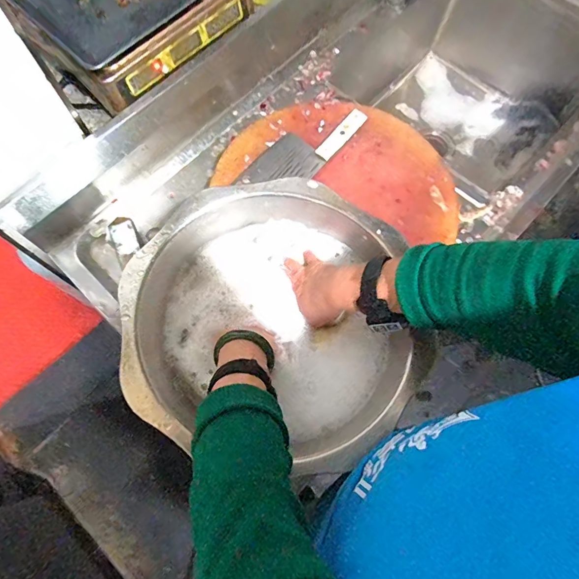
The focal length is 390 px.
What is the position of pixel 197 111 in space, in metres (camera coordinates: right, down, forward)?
(-0.177, -0.335, 0.729)

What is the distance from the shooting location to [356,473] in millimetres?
417

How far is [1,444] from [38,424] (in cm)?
11.8

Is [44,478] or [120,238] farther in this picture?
[44,478]

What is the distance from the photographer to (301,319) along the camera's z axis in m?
0.561

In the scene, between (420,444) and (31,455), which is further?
(31,455)

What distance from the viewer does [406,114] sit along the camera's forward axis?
1105mm

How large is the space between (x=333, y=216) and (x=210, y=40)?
0.411 metres

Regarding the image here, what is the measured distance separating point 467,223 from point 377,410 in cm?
39.4

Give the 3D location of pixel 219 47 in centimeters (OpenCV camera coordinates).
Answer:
(-13.0, -43.9, 70.7)

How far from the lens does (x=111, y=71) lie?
599 mm

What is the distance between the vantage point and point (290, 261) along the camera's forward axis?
1.945 ft

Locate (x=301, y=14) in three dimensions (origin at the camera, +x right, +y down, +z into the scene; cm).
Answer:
(2.0, -55.1, 78.9)

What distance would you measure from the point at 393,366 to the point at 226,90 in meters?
0.615

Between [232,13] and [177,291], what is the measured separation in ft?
1.664

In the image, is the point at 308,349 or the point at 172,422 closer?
the point at 172,422

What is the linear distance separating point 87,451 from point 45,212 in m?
1.026

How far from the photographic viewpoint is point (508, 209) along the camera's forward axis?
0.718 m

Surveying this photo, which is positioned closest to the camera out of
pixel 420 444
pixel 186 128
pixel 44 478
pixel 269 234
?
pixel 420 444

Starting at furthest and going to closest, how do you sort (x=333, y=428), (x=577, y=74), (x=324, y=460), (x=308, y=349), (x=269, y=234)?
(x=577, y=74) > (x=269, y=234) > (x=308, y=349) > (x=333, y=428) > (x=324, y=460)

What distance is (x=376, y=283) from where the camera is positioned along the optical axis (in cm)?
43.4

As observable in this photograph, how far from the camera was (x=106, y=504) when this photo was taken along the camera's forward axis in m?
1.252

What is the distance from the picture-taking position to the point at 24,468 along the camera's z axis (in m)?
1.221
